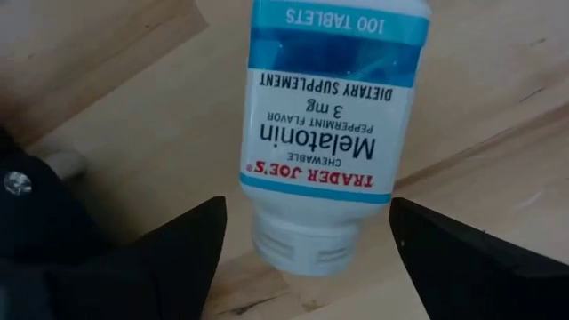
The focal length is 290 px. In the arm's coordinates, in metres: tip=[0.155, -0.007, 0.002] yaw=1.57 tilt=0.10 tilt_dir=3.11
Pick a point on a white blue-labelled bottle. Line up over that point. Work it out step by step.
White blue-labelled bottle: pixel (329, 133)
Where the gripper would land: (312, 212)
Error right in the picture: about 0.002 m
Error up in the picture: about 0.034 m
Picture right, in the arm's axes = (cos(yaw), sin(yaw)) = (cos(1.57), sin(1.57)) = (0.001, 1.000)
Picture up, in the arm's axes = (-sin(yaw), cos(yaw)) = (-1.000, 0.001)
Move = error right * picture right + error up * picture up = 0.002 * (0.001, 1.000) + 0.034 * (-1.000, 0.001) = (-0.034, 0.002) m
Target = tip + move = (0.155, -0.007) + (-0.034, 0.002) = (0.121, -0.005) m
Length of the move = sqrt((-0.034)^2 + 0.002^2) = 0.034 m
Lined up before moving (within 0.02 m)? 0.034 >= 0.02, so no
